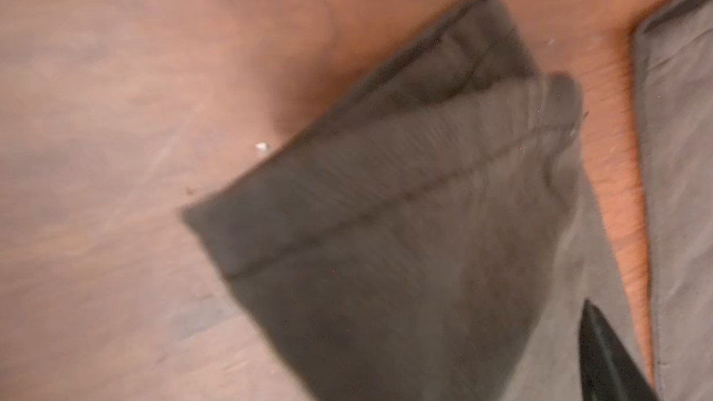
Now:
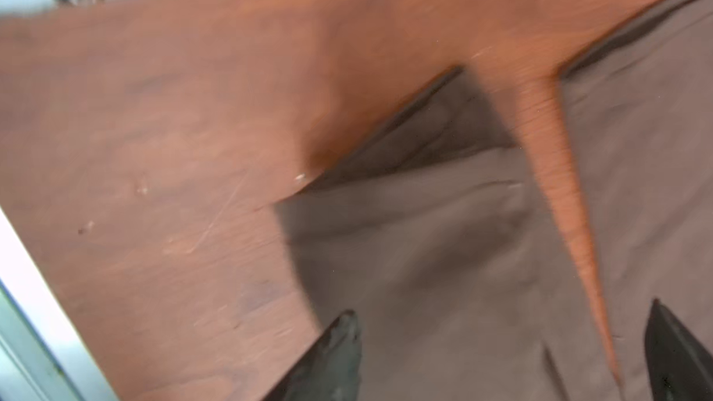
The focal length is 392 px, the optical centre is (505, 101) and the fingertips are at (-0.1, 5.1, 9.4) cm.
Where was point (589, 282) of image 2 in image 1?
[636, 300]
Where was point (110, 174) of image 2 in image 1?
out of view
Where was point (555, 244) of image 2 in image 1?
[604, 248]
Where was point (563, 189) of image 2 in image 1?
[620, 183]
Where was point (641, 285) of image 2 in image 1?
[695, 303]
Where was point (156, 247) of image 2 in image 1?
[23, 242]
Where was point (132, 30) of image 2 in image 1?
out of view
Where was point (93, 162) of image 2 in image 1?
out of view
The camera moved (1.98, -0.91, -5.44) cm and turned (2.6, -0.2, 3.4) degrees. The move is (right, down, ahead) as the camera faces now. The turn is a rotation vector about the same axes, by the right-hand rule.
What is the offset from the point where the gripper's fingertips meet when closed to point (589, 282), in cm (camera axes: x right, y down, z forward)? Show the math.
Same point in image 1: (636, 300)
Lens distortion: small
Corrected for the turn = (636, 300) rotated by (-2.6, 0.2, -3.4) degrees = (653, 315)
Shift in x = 653 - 589 = 64 px
Pixels from centre = 653 - 505 = 148 px
Depth = (focal length * move right - pixels from centre * move ahead) / shift = (392 * 1.98 - 148 * (-5.44)) / 64 = (776.16 - (-805.12)) / 64 = 1581.28 / 64 = 24.7 cm
Right of the camera ≈ 5.3 cm
Down from the camera ≈ 10.7 cm
Offset = (right, down, depth) - fingertips = (5.3, 10.7, 24.7) - (-0.1, 5.1, 9.4) = (5.4, 5.6, 15.3) cm
Is that point where the fingertips would close? no
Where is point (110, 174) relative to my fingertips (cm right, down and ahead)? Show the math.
Same point in image 1: out of view, so can't triangulate
Depth ≈ 13.2 cm
Right of the camera ≈ -13.4 cm
Down from the camera ≈ 2.3 cm
Offset = (right, down, depth) - fingertips = (-13.4, 2.3, 13.2) - (-0.1, 5.1, 9.4) = (-13.3, -2.8, 3.8) cm
Is that point where the fingertips would close? no
